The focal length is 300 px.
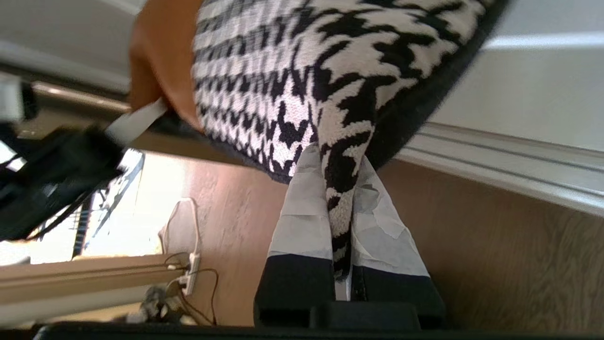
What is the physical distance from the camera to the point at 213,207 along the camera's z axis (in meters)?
1.668

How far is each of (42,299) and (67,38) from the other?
4.938 ft

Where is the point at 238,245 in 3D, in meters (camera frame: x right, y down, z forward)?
(-0.303, 0.361, 1.454)

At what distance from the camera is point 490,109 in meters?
0.639

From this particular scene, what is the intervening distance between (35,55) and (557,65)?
877 millimetres

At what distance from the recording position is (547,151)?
563 mm

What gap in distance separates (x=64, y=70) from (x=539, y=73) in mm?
834

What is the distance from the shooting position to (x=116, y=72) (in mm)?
486

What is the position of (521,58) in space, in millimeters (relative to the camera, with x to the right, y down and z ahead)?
(447, -226, 607)

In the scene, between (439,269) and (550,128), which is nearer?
(550,128)

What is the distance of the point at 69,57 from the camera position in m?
0.448

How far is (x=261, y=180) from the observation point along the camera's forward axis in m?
1.366

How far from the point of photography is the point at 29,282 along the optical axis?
1.357 m

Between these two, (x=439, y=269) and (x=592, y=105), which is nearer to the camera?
(x=592, y=105)

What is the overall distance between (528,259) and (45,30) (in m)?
0.941

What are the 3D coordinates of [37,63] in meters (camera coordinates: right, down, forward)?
(-0.385, -0.154, 0.441)

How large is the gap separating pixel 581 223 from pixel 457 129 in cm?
28.9

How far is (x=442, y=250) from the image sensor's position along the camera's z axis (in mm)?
752

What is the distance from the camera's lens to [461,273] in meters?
0.714

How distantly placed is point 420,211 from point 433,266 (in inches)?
5.50

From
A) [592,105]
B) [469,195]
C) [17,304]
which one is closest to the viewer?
[592,105]

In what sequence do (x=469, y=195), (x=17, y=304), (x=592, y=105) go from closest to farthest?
(x=592, y=105), (x=469, y=195), (x=17, y=304)

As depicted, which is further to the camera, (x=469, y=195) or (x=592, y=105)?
(x=469, y=195)
